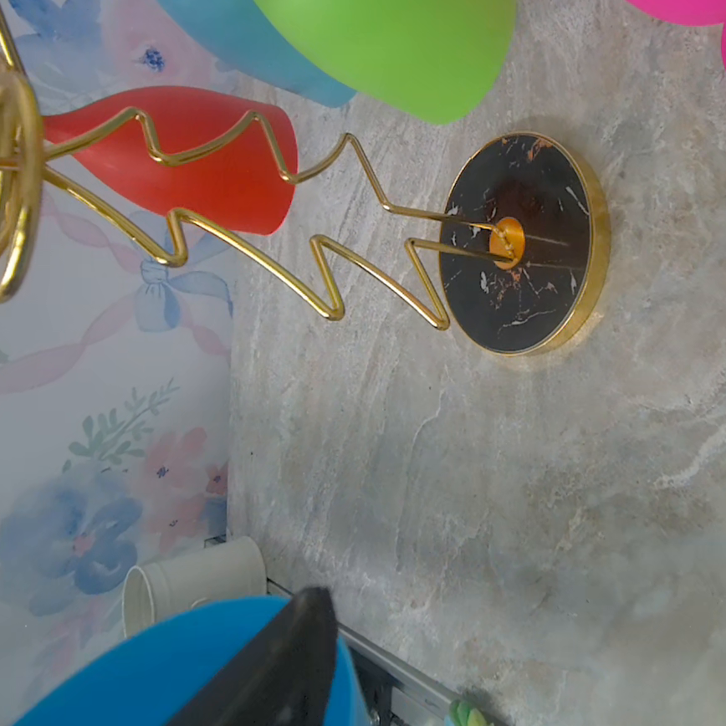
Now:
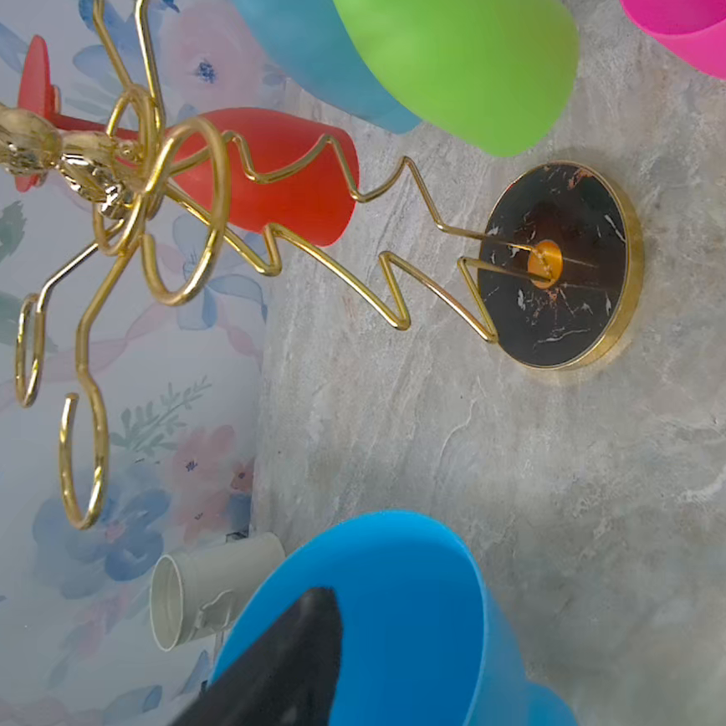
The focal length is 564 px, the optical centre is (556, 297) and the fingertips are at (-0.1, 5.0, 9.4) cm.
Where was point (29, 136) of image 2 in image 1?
out of view
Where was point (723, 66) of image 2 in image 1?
[672, 6]
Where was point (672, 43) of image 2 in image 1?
out of view
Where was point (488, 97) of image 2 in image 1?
[411, 53]
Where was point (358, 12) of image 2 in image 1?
out of view
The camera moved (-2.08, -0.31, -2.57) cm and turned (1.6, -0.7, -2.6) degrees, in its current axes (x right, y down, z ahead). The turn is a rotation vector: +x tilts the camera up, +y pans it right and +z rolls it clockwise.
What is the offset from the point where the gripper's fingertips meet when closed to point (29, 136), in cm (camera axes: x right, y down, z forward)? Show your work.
Same point in image 1: out of view, so can't triangulate
Depth by eye ≈ 20.7 cm
Right of the camera ≈ -19.4 cm
Down from the camera ≈ -5.6 cm
From the fingertips = (right, down, depth) − fingertips = (-19.4, -5.6, 20.7) − (-0.1, 5.0, 9.4) = (-19.3, -10.6, 11.3) cm
Between the fingers? no
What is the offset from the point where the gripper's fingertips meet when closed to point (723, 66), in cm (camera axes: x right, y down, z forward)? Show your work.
Same point in image 1: (672, 6)
Lens distortion: small
Without the rotation = (672, 6) rotated by (-1.6, 0.7, 2.6) degrees = (690, 31)
Disparity in y = 31 − 66 = -35 px
Pixels from centre = 31 − 297 = -266 px
Depth = (focal length × move down − pixels from centre × move ahead) ÷ disparity = (564 × (-0.31) − (-266) × (-2.57)) ÷ (-35) = (-174.84 − 683.62) ÷ (-35) = -858.46 ÷ (-35) = 24.5 cm
Right of the camera ≈ 7.3 cm
Down from the camera ≈ -9.5 cm
From the fingertips = (right, down, depth) − fingertips = (7.3, -9.5, 24.5) − (-0.1, 5.0, 9.4) = (7.4, -14.5, 15.1) cm
Between the fingers? no
